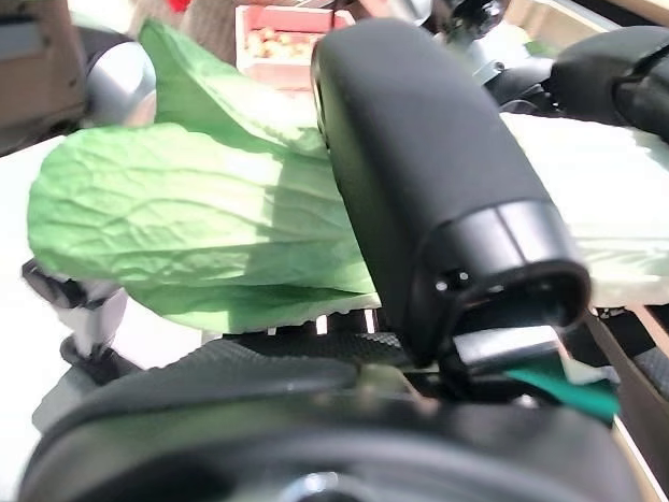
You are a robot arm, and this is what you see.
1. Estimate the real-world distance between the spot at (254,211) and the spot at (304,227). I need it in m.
0.015 meters
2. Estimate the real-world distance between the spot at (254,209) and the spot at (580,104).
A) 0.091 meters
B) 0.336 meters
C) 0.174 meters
C
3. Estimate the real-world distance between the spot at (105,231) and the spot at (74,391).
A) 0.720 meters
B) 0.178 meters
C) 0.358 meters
A
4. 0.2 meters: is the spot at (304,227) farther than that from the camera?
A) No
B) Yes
A
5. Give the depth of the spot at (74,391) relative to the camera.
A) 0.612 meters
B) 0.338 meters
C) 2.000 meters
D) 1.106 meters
A
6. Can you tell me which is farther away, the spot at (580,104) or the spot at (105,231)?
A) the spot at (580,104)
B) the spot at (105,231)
A
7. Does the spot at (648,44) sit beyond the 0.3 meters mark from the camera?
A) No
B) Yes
A
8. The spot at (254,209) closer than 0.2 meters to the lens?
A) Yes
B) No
A
